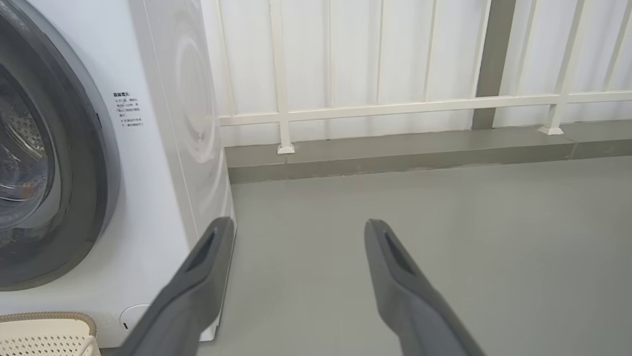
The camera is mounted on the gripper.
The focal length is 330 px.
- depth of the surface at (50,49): 1 ft
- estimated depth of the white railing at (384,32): 4 ft
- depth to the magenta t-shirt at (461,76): Can't see any magenta t-shirt
